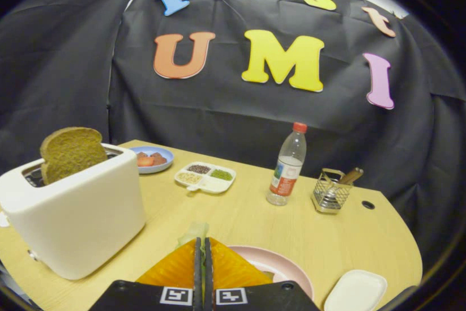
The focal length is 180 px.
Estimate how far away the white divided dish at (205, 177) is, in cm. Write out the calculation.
Actual span ≈ 17.0 cm
Edges: (175, 173), (233, 181)
Span in pixels = √((233 − 175)² + (181 − 173)²) = 59 px
Depth = focal length × actual span / span in pixels = 180 × 17.0 / 59 = 51.9 cm
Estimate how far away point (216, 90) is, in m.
0.776
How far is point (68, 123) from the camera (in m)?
0.693
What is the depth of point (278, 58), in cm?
64.8
